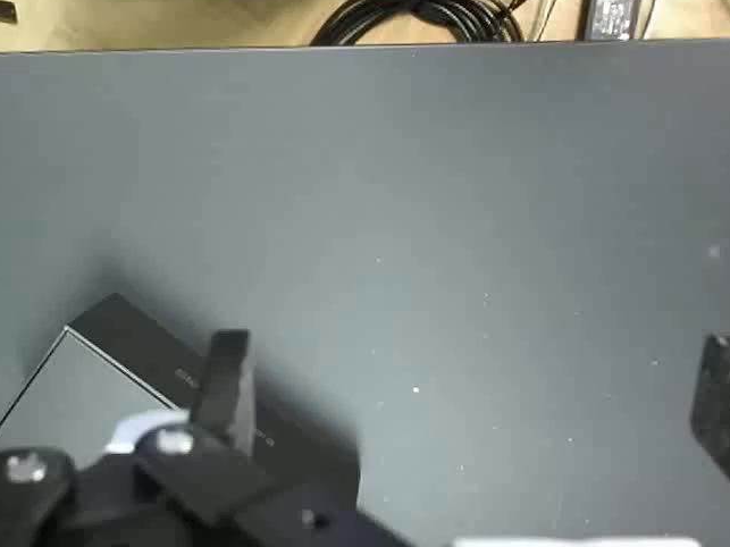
What is the depth value of the black box at pixel [76, 401]? Round it.
Answer:
Approximately 0.46 meters.
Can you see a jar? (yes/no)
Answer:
No
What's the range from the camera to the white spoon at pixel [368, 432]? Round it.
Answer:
I can't tell, because I don't see any white spoon.
